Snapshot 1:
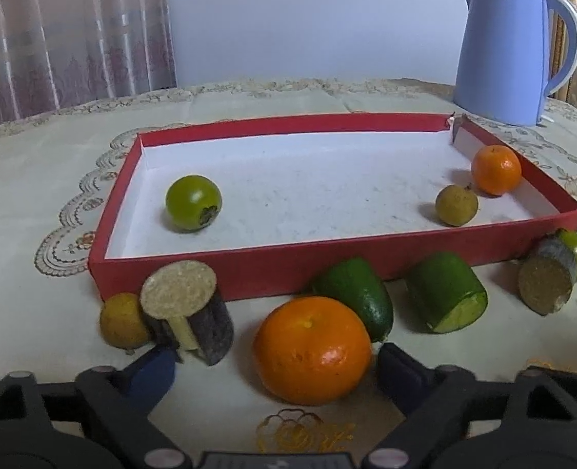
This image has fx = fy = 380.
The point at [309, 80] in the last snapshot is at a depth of 652 millimetres.
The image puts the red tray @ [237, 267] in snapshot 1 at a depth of 179 millimetres.
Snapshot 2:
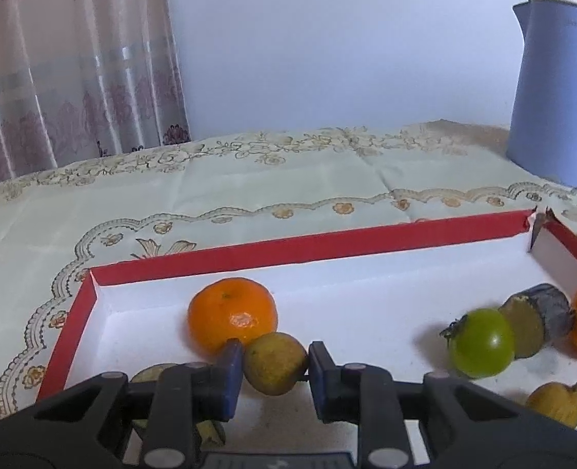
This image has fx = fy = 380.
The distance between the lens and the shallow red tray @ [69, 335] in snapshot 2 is 172 millimetres.
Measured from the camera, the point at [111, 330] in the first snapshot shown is 158 millimetres away.
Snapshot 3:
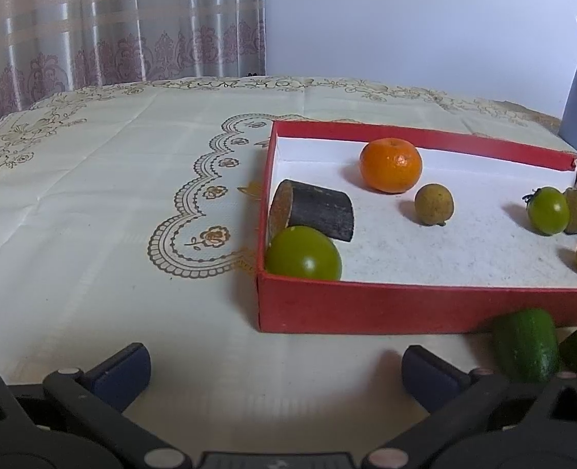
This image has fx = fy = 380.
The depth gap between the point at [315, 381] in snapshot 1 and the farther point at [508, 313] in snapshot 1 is 53 millimetres.
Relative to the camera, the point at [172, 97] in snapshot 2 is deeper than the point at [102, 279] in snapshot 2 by 962 millimetres.
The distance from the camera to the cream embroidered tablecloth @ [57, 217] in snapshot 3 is 242 millimetres.
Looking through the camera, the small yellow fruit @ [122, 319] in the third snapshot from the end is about 157 millimetres away.
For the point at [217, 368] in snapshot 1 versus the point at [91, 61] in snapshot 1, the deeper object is the point at [91, 61] in snapshot 1.
